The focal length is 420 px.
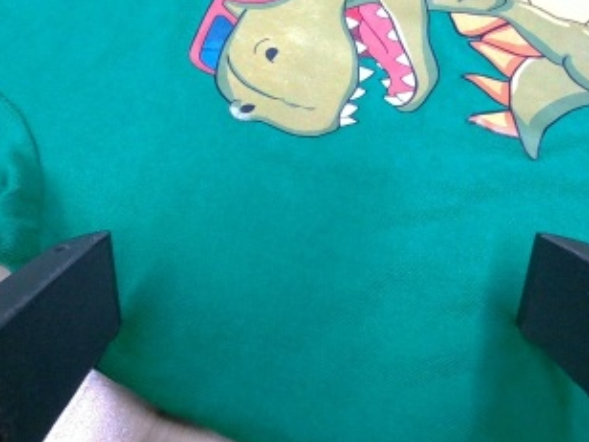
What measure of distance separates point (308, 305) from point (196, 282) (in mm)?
25

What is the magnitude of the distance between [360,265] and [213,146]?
0.053 metres

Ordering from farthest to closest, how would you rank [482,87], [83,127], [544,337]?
1. [482,87]
2. [83,127]
3. [544,337]

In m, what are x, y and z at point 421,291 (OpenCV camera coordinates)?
(0.027, 0.015, 0.090)

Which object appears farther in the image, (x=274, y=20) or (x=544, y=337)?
(x=274, y=20)

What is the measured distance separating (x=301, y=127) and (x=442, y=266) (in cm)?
5.6

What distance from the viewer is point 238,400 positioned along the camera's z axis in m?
0.080

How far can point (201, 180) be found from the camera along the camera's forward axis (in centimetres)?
10.8

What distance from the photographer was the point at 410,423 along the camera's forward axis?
80mm

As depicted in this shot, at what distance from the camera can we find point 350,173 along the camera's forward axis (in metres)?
0.111

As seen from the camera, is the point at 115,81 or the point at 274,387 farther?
the point at 115,81

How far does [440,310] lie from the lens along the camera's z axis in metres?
0.088

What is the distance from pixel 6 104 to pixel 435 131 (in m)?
0.117

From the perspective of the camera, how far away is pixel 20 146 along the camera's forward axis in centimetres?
10.0

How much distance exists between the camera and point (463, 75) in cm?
13.1

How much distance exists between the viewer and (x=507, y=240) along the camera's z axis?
9.6cm

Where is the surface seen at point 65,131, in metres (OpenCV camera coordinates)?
(-0.059, -0.023, 0.104)

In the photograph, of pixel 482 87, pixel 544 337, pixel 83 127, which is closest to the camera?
pixel 544 337

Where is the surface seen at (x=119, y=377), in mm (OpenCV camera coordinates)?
(-35, 31, 81)

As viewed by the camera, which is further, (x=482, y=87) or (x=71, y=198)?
(x=482, y=87)

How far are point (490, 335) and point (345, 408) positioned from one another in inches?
1.33

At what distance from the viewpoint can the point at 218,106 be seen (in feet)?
0.403
